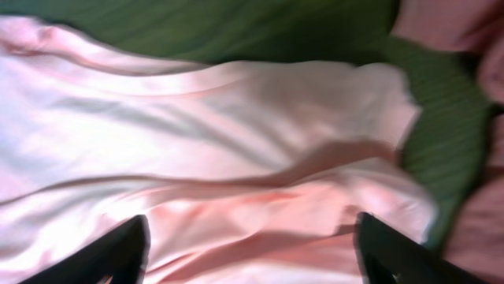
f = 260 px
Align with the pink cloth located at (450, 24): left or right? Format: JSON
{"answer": "right"}
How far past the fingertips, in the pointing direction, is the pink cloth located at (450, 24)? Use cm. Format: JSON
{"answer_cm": 12.2}
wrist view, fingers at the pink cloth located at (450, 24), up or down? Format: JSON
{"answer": "up"}
